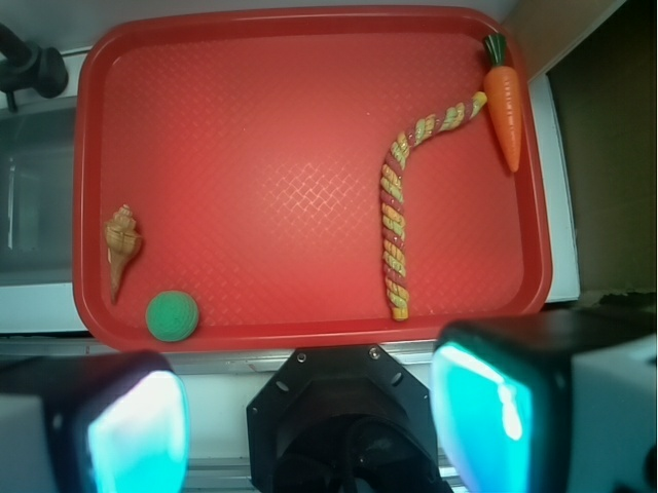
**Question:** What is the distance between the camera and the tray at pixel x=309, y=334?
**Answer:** 0.27 m.

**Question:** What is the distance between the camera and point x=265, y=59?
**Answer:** 0.30 m.

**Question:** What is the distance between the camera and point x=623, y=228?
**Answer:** 0.24 m.

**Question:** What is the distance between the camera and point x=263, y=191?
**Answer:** 0.29 m.

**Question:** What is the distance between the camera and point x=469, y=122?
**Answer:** 0.30 m.

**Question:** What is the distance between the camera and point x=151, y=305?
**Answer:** 0.25 m.

